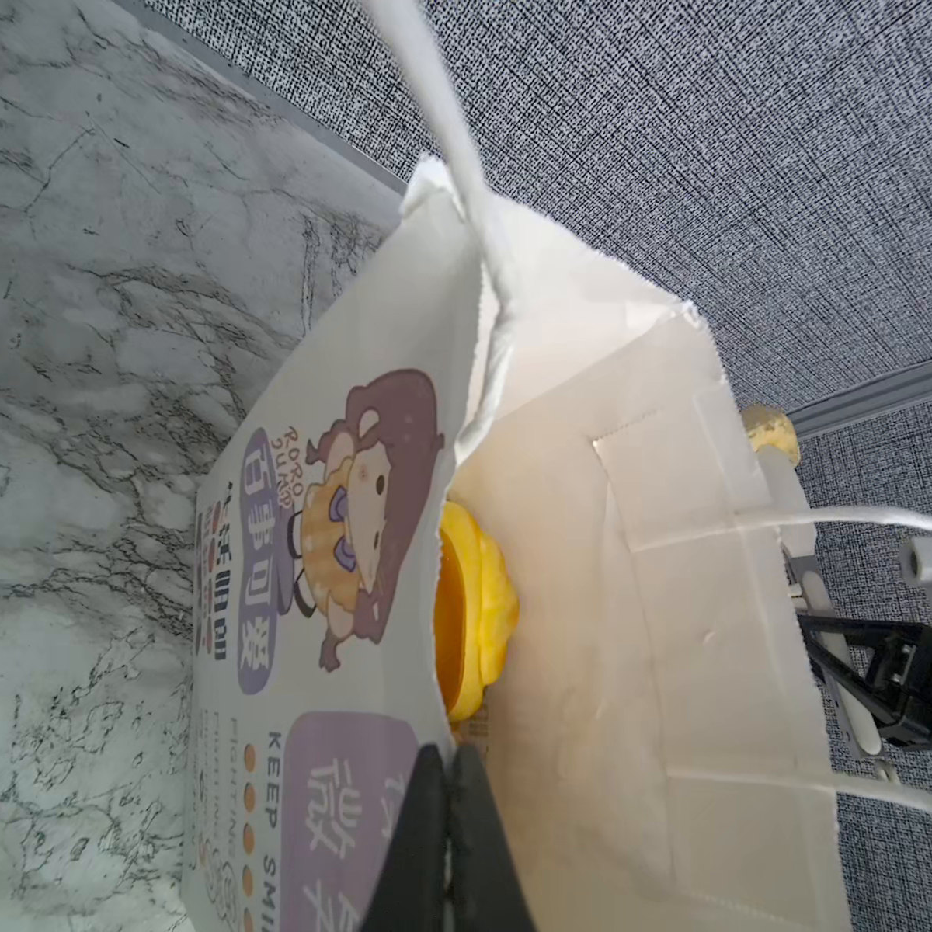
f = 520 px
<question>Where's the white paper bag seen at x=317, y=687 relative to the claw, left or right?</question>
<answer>left</answer>
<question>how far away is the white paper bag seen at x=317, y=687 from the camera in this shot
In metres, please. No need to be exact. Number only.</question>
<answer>0.13</answer>
